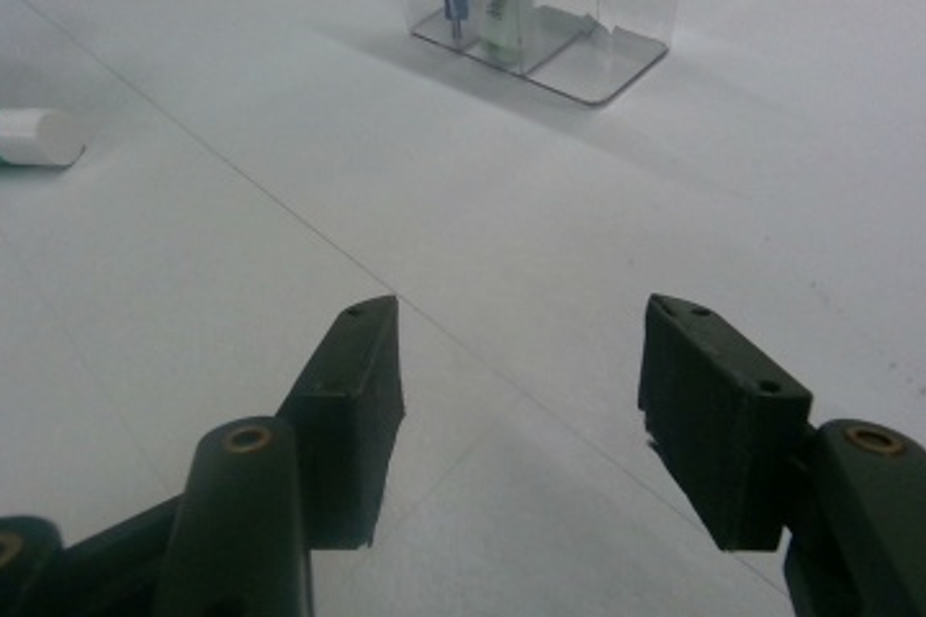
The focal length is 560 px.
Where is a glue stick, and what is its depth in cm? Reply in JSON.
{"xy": [6, 137], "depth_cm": 26.0}
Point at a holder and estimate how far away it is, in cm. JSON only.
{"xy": [546, 39], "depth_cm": 23.7}
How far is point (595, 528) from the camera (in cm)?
14.3
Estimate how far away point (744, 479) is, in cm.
7.3
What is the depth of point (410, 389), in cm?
17.3
